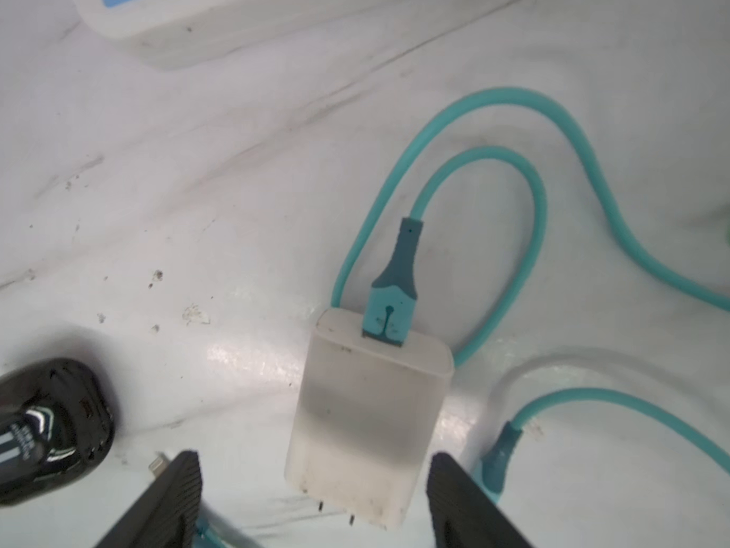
Query: If the jaws kept going straight ahead, would they pass within 1 cm of the white charger adapter seen at (x=374, y=385)?
Result: Nope
Query: Looking at this frame, how far are the fingertips from the teal plug seen at (x=395, y=295), in centimeters? Reply in plain English.
Result: Straight-line range from the fingertips to the teal plug seen at (x=395, y=295): 5.3 cm.
Query: To aim the TCP right at the white power strip seen at (x=179, y=18), is that up or down in the image? Use a full sentence.
Result: To point straight at the white power strip seen at (x=179, y=18), the robot's hand shifts in its camera picture up.
Query: In this picture, the white power strip seen at (x=179, y=18) is left of the gripper or right? Use a full sentence.
Result: The lateral correction needed for the white power strip seen at (x=179, y=18) is to the left.
Query: Robot, how far forward along the gripper's axis is the white power strip seen at (x=179, y=18) from your fingertips, in centimeters? Use a full sentence.
Result: The white power strip seen at (x=179, y=18) lies ahead of the gripper tips, along the gripper axis, by 7.4 cm.
Query: Tell me how much farther the gripper must advance to line up with the white charger adapter seen at (x=374, y=385). In centimeters, please. Use a full sentence.
Result: For the fingertips to be even with the white charger adapter seen at (x=374, y=385), the arm must advance 1.8 cm.
